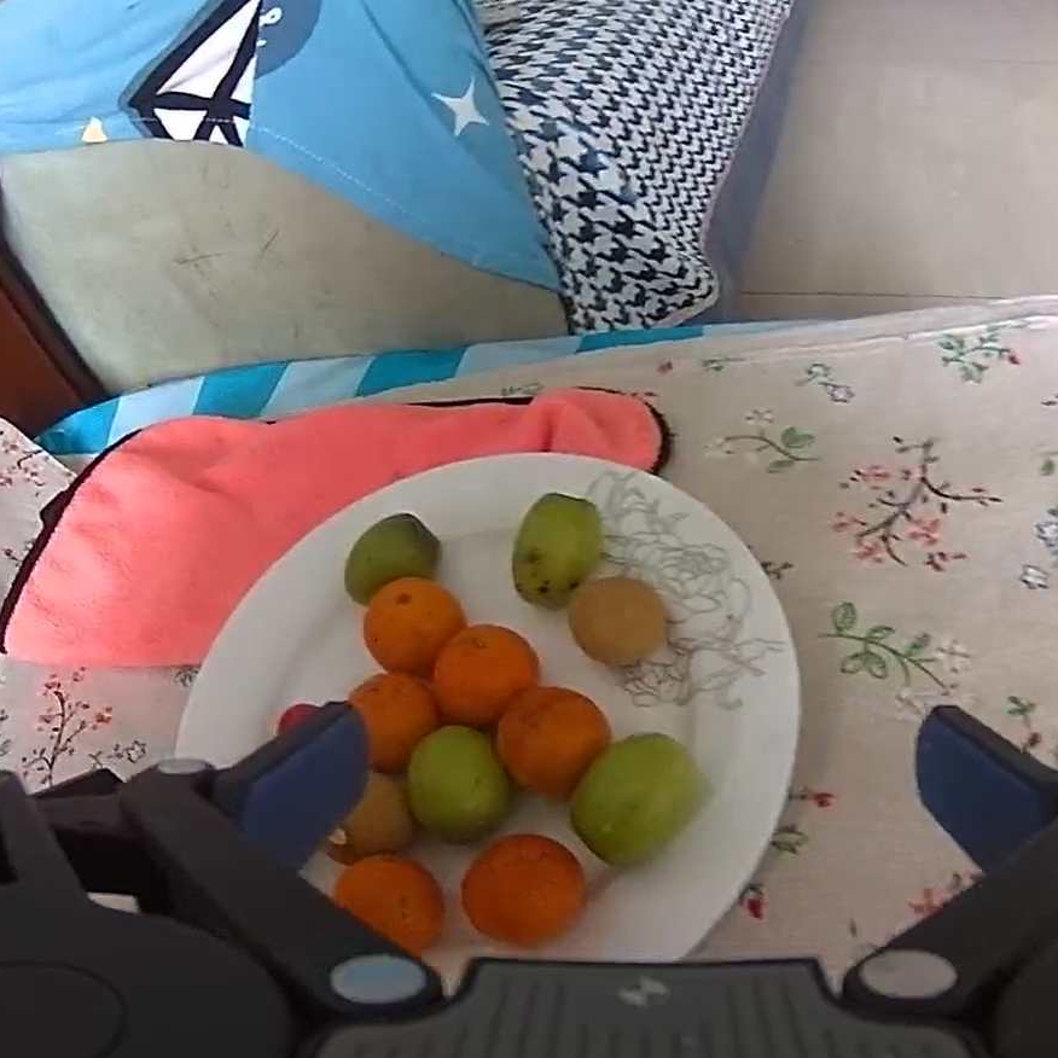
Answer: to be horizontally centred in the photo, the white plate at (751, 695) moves left.
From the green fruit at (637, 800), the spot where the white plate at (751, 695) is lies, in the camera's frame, 1.3 inches to the right, 0.8 inches up and 1.2 inches forward.
